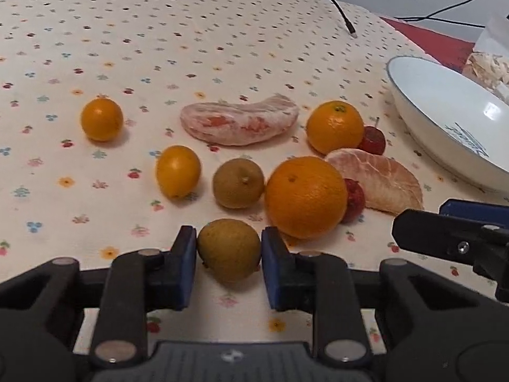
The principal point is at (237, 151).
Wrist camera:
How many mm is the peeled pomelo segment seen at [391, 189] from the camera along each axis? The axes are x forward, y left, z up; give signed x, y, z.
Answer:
(233, -101, -29)
